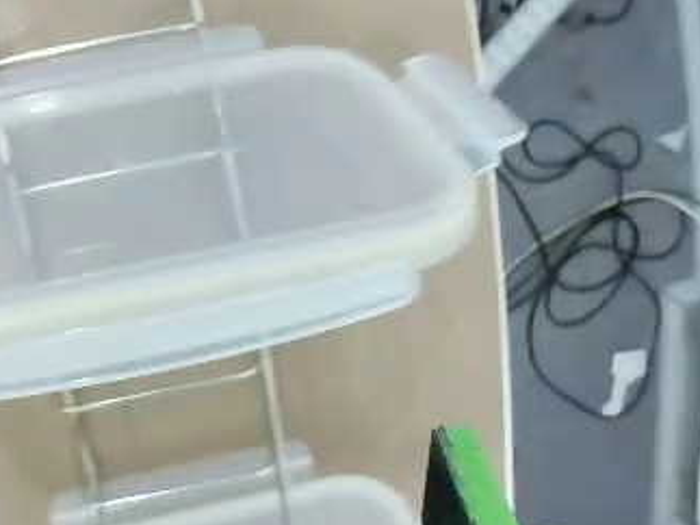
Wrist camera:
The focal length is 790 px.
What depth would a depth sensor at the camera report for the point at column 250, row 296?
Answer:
It's 19.7 centimeters away.
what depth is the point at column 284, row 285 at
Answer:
19.9 centimeters or so.
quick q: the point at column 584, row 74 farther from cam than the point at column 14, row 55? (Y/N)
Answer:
Y
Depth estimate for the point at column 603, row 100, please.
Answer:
Roughly 156.5 centimeters.
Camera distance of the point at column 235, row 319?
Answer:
Looks like 19.8 centimeters.
